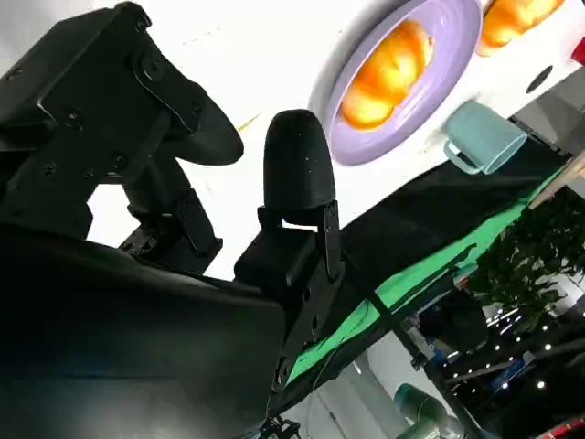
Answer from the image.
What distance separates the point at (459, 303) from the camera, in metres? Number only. 2.88
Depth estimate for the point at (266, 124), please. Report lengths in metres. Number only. 0.31
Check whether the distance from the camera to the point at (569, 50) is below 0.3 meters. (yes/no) no
